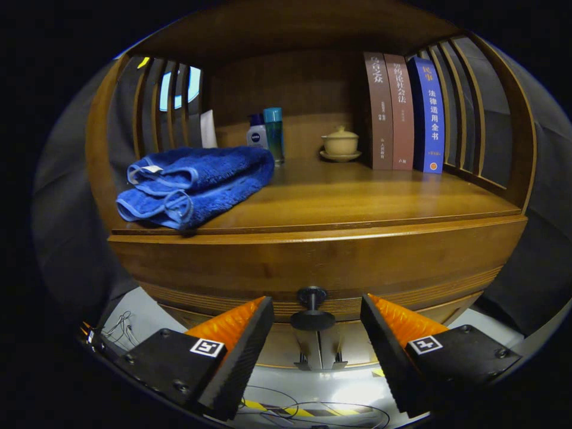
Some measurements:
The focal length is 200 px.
How far is the folded blue towel at (195, 185) from where the picture was taken in inches? Just the number.

7

How far off is the spot at (255, 269) from whoever took this picture in inches? Just the number.

6

what is distance of the spot at (367, 220) to the camera
Give it in inches. Just the number.

5

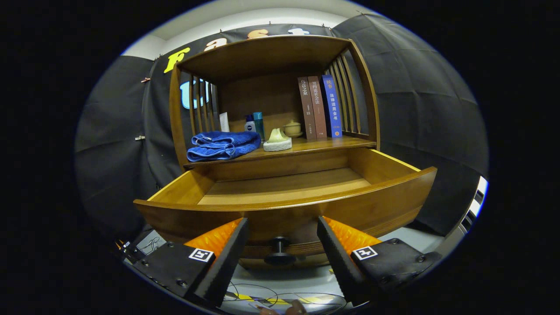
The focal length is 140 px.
How far is the white dish at (277, 140) from where the picture was taken in inches? Just the number.

14

How far off is the small tan lidded pot at (292, 128) from whoever took this picture in inches? Just the number.

22

what is distance of the spot at (192, 177) to the camera
Give it in inches. Just the number.

13

